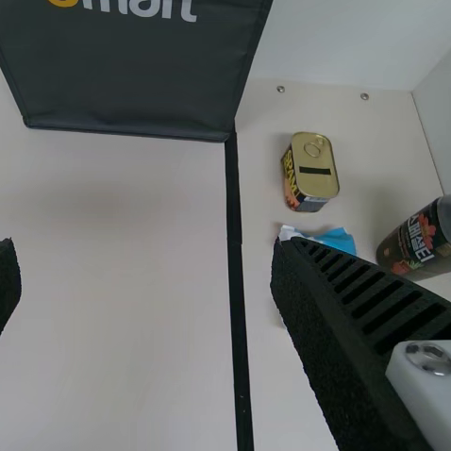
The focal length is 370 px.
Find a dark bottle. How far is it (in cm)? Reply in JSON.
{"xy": [426, 237], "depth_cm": 38.7}
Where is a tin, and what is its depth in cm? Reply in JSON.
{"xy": [309, 172], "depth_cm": 47.0}
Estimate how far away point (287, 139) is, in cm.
54.6
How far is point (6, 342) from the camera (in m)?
0.40
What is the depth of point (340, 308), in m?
0.08
